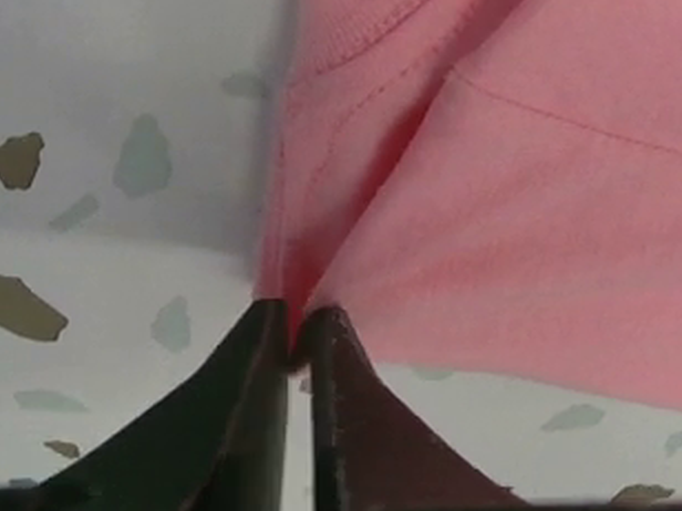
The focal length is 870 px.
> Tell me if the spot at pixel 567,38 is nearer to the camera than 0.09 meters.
no
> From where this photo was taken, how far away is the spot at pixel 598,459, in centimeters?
Maybe 20.6 centimeters.
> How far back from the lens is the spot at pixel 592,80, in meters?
It's roughly 0.145 meters from the lens.
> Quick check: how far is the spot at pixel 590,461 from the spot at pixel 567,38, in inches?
It comes to 4.3 inches.
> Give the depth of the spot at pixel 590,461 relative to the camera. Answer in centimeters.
Close to 20.7 centimeters.
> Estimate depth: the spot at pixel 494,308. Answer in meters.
About 0.172 meters.
